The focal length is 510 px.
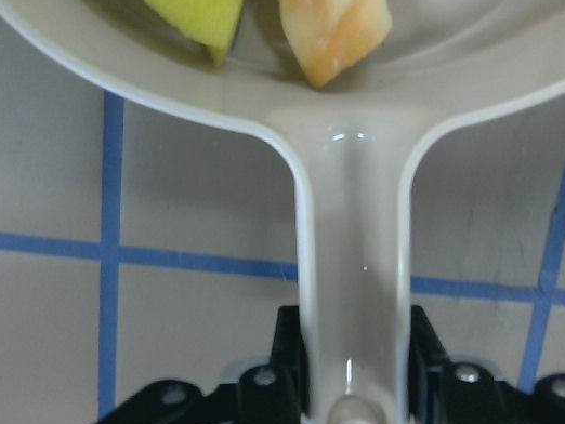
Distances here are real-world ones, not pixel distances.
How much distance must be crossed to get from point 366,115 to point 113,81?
0.072m

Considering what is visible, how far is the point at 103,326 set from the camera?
0.286 metres

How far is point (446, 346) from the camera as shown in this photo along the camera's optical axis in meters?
0.281

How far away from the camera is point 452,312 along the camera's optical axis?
0.276 m

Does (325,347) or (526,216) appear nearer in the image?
(325,347)

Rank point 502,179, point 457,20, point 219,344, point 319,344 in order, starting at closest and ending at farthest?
point 319,344 → point 457,20 → point 502,179 → point 219,344

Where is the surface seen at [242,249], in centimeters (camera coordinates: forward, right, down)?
(27.3, -2.1, 2.0)

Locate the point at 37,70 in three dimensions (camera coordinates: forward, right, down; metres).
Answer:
(0.258, -0.121, -0.070)

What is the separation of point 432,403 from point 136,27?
15.6 cm

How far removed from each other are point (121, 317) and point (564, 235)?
0.805ft

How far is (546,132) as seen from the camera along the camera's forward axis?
253 millimetres

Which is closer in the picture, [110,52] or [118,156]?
[110,52]

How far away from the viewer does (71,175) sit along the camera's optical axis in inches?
10.57

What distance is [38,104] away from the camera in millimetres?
261

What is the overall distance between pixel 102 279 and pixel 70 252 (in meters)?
0.022

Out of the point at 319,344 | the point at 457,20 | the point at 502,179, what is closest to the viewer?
the point at 319,344

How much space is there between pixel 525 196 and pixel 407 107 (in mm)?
142

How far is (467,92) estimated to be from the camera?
157 mm

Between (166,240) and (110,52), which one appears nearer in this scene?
(110,52)

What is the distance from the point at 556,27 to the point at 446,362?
117 millimetres

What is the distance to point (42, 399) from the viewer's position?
297 mm

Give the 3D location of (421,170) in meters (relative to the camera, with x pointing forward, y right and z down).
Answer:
(0.260, 0.072, -0.022)

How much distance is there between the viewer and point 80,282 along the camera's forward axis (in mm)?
281
